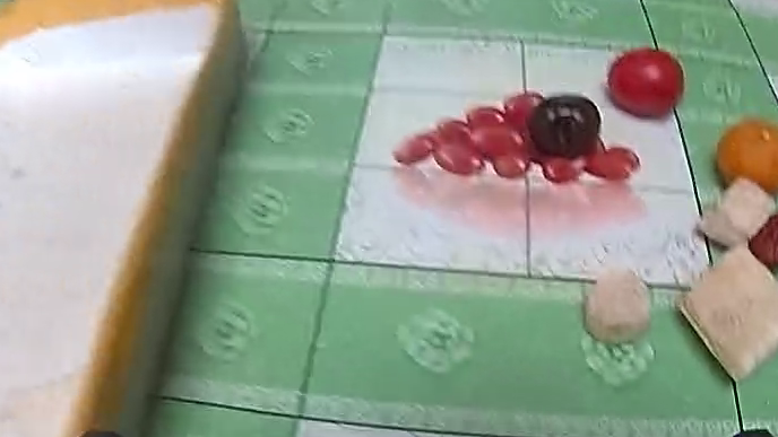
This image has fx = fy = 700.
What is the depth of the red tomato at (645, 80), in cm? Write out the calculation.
Real size ≈ 3.0 cm
Endpoints: (645, 47), (645, 119)
Apparent size = 119 − 47 = 72 px
Depth = focal length × real size ÷ apparent size = 700 × 3.0 ÷ 72 = 29.2 cm
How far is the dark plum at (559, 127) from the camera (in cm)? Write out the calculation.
Real size ≈ 2.9 cm
Endpoints: (526, 127), (601, 127)
Apparent size = 601 − 526 = 75 px
Depth = focal length × real size ÷ apparent size = 700 × 2.9 ÷ 75 = 27.1 cm
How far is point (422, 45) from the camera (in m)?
0.322
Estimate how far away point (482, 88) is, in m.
0.299
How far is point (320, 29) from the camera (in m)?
0.332
